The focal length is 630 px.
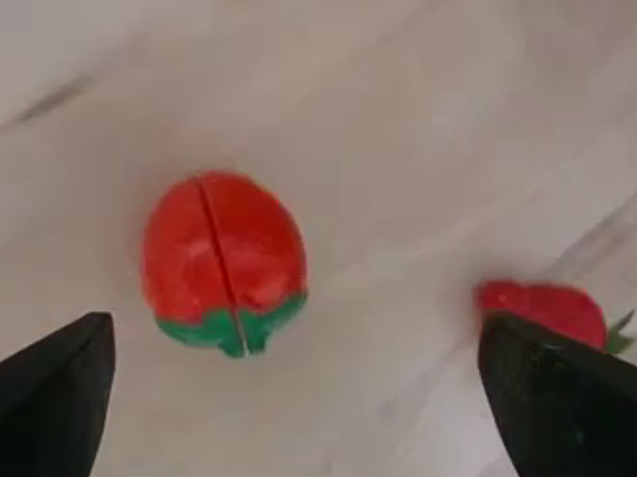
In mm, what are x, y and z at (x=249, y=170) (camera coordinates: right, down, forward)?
(-21, -20, 180)

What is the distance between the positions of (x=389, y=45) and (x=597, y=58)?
0.239ft

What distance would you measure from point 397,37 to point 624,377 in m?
0.131

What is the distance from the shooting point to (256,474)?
0.650ft

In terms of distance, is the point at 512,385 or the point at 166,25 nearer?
the point at 512,385

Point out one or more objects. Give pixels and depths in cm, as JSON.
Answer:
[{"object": "red tomato", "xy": [222, 264], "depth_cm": 13.9}]

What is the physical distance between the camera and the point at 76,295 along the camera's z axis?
6.62 inches

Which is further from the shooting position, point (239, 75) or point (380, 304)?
point (380, 304)

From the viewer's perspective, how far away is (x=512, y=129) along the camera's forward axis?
20.8 centimetres

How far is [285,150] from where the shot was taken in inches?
7.18

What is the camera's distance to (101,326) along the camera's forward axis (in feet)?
0.305

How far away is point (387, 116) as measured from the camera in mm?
192

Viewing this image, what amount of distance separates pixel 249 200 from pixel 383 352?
0.269ft

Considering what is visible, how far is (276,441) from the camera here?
198 millimetres

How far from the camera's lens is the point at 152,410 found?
0.182 meters

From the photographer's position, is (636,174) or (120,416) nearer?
(120,416)

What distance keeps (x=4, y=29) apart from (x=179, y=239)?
0.241 feet

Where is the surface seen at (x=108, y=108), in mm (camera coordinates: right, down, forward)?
(-57, -35, 163)
